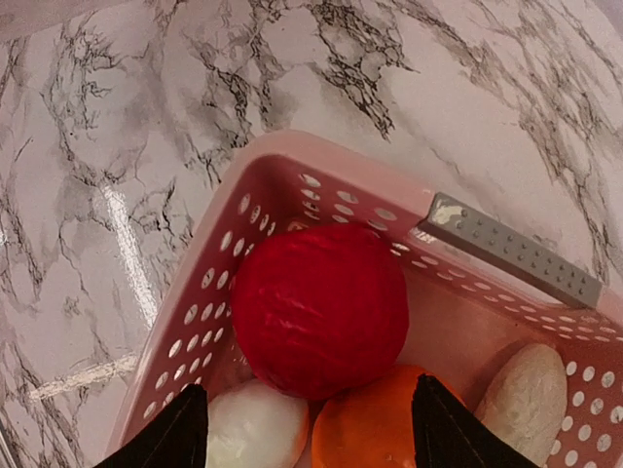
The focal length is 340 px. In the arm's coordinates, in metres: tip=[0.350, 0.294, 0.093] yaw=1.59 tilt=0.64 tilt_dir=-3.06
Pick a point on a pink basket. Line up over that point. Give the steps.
Pink basket: at (219, 284)
Going straight down, the gripper lands at: (309, 387)
Offset right in the picture ≈ -0.036 m
Offset up in the picture ≈ 0.038 m
Picture right, in the arm's axes = (cos(yaw), sin(yaw)) = (cos(1.59), sin(1.59)) = (-0.019, 1.000)
Picture up, in the arm's axes = (-sin(yaw), cos(yaw)) = (-1.000, -0.019)
Move = offset right · picture right + offset up · picture up = -0.036 · (-0.019, 1.000) + 0.038 · (-1.000, -0.019) = (-0.037, -0.037) m
Target = tip + move = (0.350, 0.294) + (-0.037, -0.037) = (0.313, 0.257) m
Distance to move = √((-0.037)² + (-0.037)²) = 0.052 m
Lined up before moving (within 0.02 m)? 0.052 ≥ 0.02, so no
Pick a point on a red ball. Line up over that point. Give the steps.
Red ball: at (320, 310)
Going straight down, the gripper lands at: (309, 387)
Offset right in the picture ≈ 0.005 m
Offset up in the picture ≈ 0.028 m
Picture right, in the arm's axes = (cos(yaw), sin(yaw)) = (cos(1.59), sin(1.59)) = (-0.019, 1.000)
Picture up, in the arm's axes = (-sin(yaw), cos(yaw)) = (-1.000, -0.019)
Move = offset right · picture right + offset up · picture up = 0.005 · (-0.019, 1.000) + 0.028 · (-1.000, -0.019) = (-0.028, 0.004) m
Target = tip + move = (0.350, 0.294) + (-0.028, 0.004) = (0.322, 0.298) m
Distance to move = √((-0.028)² + 0.004²) = 0.028 m
Lined up before moving (within 0.02 m)? 0.028 ≥ 0.02, so no
